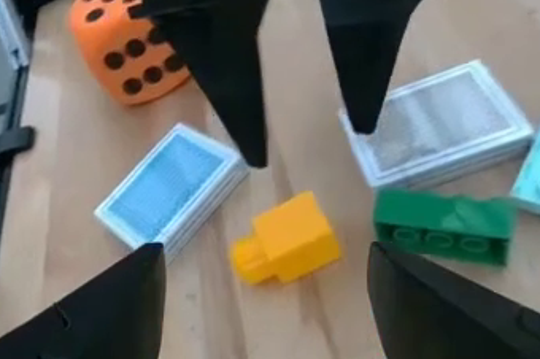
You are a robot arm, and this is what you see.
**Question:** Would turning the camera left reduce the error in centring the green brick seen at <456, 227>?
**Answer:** no

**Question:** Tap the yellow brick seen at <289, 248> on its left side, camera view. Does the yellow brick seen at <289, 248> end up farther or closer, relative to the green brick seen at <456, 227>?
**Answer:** closer

